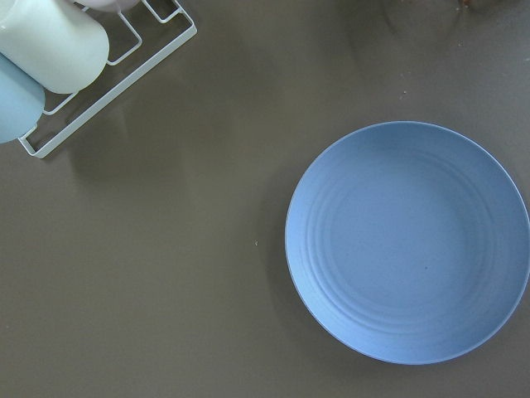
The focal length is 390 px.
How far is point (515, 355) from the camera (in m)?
0.364
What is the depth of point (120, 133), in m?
0.422
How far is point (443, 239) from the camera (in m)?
0.378
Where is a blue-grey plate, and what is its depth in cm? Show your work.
Location: (407, 240)
Edge pixels: (407, 122), (407, 363)
Span in the image = 363 − 122 = 241 px
Real span ≈ 22.5 cm
Depth = focal length × real span ÷ span in the image = 390 × 22.5 ÷ 241 = 36.4 cm
